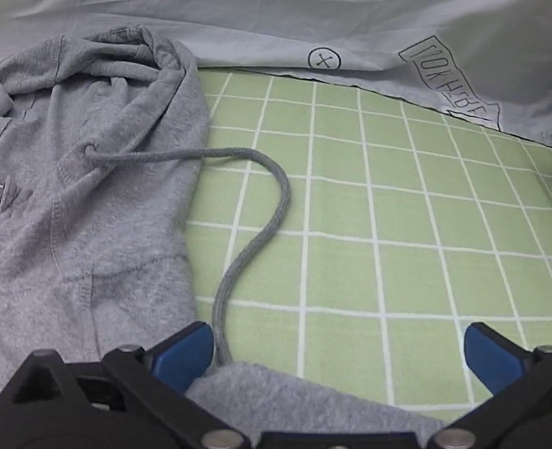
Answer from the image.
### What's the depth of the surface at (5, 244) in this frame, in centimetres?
About 17.9 cm from the camera.

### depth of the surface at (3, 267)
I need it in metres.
Estimated at 0.163 m.

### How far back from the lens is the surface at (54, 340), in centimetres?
That's 13.7 cm.

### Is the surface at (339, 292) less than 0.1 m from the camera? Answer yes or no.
no

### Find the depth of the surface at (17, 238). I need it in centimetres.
16.9 cm from the camera.

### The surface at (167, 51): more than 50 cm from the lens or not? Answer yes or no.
no

